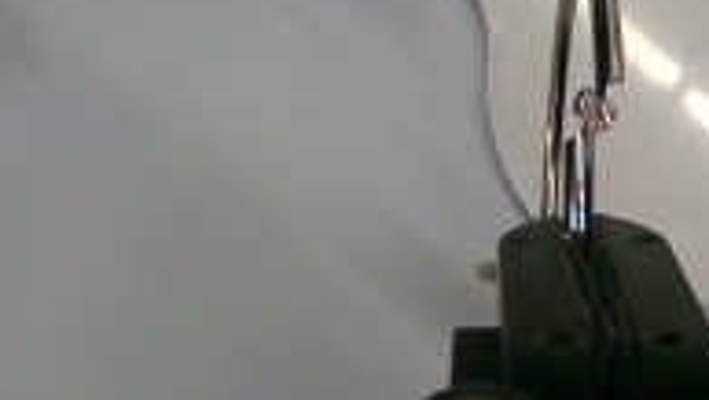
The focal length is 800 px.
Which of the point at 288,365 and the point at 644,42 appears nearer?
the point at 644,42

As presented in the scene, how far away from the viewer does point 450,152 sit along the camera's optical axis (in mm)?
324

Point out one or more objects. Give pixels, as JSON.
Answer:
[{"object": "ring", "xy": [578, 56]}]

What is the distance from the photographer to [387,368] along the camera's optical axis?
326 millimetres

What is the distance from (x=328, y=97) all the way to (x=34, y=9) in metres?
0.137

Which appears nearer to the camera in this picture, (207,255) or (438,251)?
(438,251)

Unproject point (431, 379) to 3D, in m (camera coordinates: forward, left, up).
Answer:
(0.320, -0.032, -0.073)

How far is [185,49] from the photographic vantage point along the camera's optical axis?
0.359m

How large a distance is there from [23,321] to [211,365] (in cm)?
8.6

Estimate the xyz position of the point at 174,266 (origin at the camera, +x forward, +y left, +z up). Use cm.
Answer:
(35.4, 7.3, -2.8)

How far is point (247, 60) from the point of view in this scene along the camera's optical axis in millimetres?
351

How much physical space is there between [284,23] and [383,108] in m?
0.056

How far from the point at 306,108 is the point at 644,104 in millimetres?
138

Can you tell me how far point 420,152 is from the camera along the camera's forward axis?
0.328m

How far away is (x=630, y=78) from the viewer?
294 mm

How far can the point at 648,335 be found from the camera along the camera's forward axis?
79mm

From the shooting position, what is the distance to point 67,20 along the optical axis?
375mm

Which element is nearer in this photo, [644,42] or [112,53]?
[644,42]
